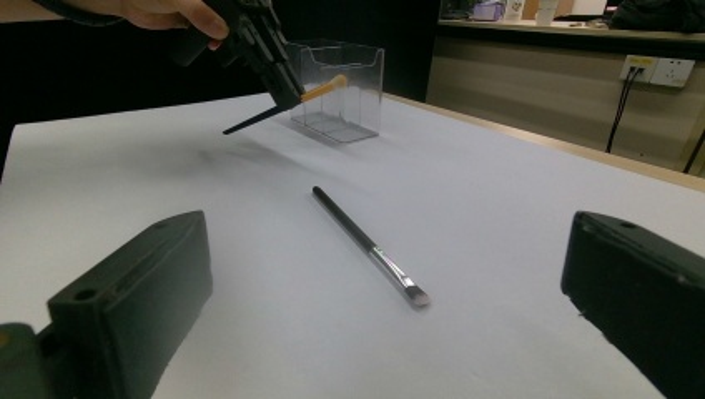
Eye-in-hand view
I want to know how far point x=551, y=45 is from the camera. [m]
1.341 m.
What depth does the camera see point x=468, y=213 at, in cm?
28.7 cm.
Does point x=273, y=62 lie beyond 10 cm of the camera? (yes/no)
Yes.
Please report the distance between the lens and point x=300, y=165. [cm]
36.7 cm.
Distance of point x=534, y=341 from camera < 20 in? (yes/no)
Yes.
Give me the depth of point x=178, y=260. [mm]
73 mm.
